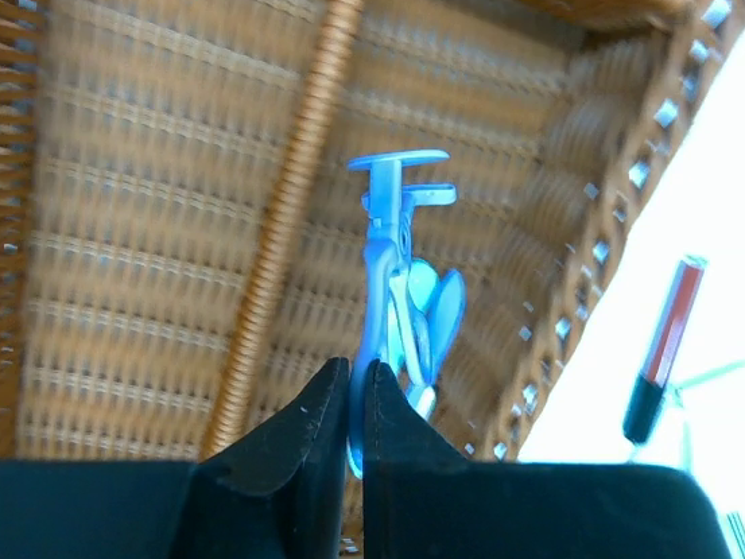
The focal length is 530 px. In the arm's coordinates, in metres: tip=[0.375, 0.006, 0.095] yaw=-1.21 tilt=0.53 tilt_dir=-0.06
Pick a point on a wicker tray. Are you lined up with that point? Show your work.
Wicker tray: pixel (139, 249)
Where the gripper would land: (323, 289)
Offset right in the image ≈ -0.066 m
Offset up in the image ≈ 0.020 m
Image right, in the arm's axes = (cos(yaw), sin(yaw)) = (cos(-1.21), sin(-1.21)) = (0.353, -0.936)
Image up, in the arm's axes = (-sin(yaw), cos(yaw)) = (0.936, 0.353)
Move = offset right × image right + offset up × image up = -0.066 × (0.353, -0.936) + 0.020 × (0.936, 0.353) = (-0.005, 0.069) m
Goal = tip + move = (0.375, 0.006) + (-0.005, 0.069) = (0.370, 0.075) m
Distance to move = √((-0.005)² + 0.069²) = 0.069 m
Lined up (within 0.02 m)? 0.069 ≥ 0.02, so no
